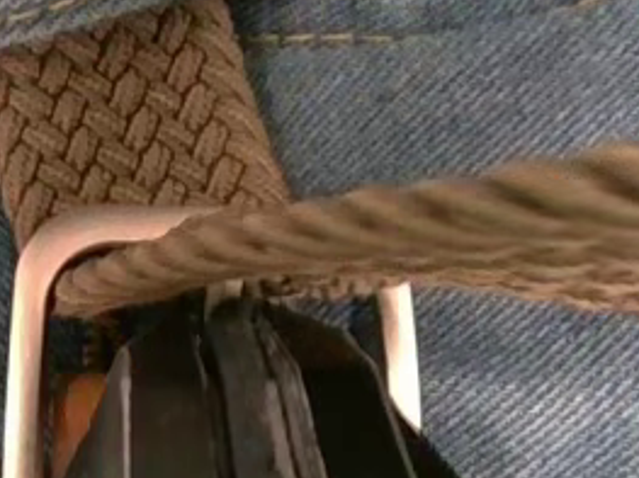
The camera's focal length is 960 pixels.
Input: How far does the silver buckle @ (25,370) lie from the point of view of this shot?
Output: 0.090 meters
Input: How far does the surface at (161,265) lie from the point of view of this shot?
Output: 0.082 meters
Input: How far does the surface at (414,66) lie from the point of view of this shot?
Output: 0.113 meters
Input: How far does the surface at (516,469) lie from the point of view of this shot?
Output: 0.107 meters
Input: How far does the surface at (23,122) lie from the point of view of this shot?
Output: 0.100 meters
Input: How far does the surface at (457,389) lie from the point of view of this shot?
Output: 0.107 meters
